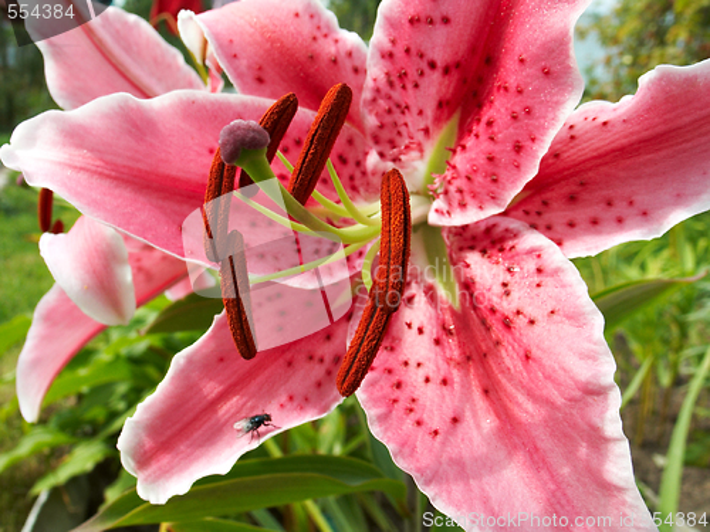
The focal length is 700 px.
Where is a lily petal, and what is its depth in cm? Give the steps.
Pixel: (226, 405)
Endpoints: (124, 464), (345, 331)
Span in pixels = √((345 - 124)² + (464 - 331)²) = 258 px
True span ≈ 5.0 cm
Distance from the camera = focal length · true span / span in pixels = 700 · 5.0 / 258 = 13.6 cm
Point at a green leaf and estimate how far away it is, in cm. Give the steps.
Pixel: (635, 297)
Endpoints: (599, 309), (706, 273)
Span in pixels = √((706 - 599)² + (309 - 273)²) = 113 px
True span ≈ 2.8 cm
Distance from the camera = focal length · true span / span in pixels = 700 · 2.8 / 113 = 17.3 cm
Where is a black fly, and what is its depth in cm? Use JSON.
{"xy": [253, 426], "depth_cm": 12.8}
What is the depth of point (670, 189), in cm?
11.9
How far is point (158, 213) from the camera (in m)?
0.132
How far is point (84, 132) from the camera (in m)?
0.129
